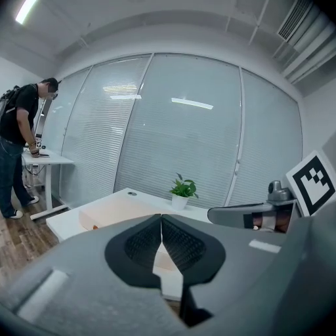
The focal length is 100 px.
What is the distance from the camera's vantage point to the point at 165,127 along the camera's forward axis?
2.829 ft

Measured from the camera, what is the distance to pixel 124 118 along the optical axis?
35.37 inches

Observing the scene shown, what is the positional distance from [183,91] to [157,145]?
623 millimetres

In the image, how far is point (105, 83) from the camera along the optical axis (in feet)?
3.017

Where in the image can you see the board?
(115,212)

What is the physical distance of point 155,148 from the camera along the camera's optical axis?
34.49 inches

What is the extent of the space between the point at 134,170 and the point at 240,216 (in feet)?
2.920

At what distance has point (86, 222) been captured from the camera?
0.758 ft

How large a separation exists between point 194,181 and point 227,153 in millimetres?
393

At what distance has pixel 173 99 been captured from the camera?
0.850m

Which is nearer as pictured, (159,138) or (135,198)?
(135,198)

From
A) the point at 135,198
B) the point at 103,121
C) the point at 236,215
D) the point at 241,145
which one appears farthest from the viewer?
the point at 103,121

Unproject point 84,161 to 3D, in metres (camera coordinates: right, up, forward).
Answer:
(-0.997, 0.074, 0.966)

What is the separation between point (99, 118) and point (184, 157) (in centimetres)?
106.9

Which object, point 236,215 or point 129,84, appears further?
point 129,84

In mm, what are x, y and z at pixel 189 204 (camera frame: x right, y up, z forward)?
(200, -328, 858)

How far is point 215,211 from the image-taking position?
0.143 m

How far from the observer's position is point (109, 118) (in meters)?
0.918
